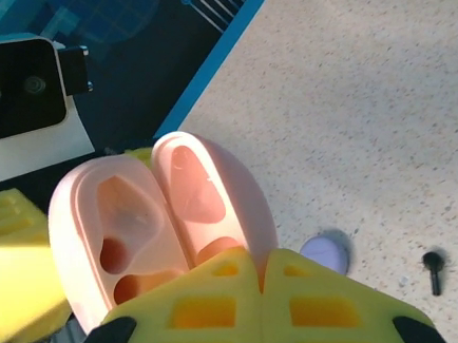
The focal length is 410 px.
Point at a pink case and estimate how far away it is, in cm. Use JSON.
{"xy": [132, 225], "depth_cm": 8.9}
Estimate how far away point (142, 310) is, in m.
0.07
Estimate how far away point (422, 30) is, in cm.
46.1
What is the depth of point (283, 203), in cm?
46.4
